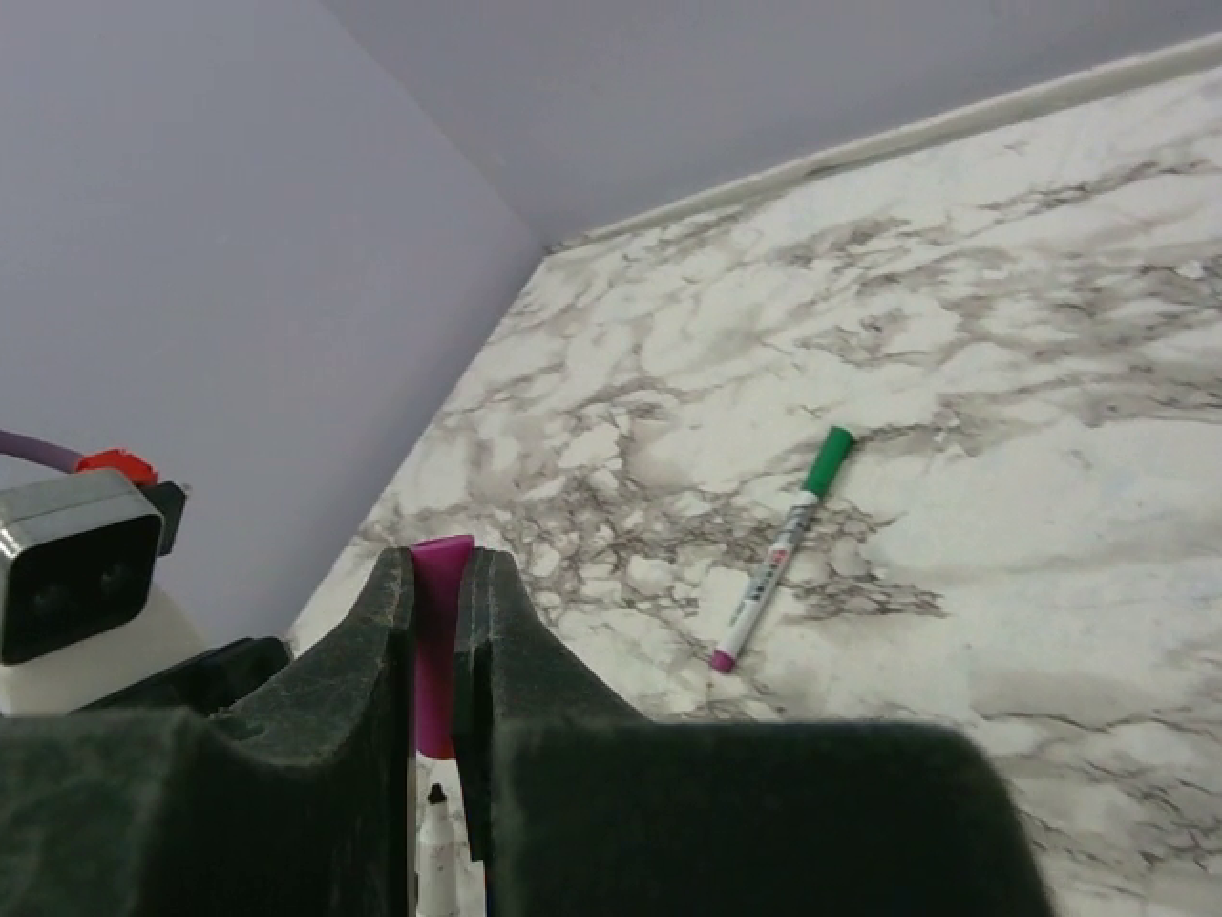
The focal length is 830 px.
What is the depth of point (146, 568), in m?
0.226
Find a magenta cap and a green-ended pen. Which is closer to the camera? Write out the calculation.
Magenta cap: at (440, 554), depth ≈ 13.5 cm
Green-ended pen: at (839, 440), depth ≈ 41.6 cm
Depths: 13.5 < 41.6
Closer to the camera: magenta cap
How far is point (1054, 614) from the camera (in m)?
0.301
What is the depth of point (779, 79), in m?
0.610
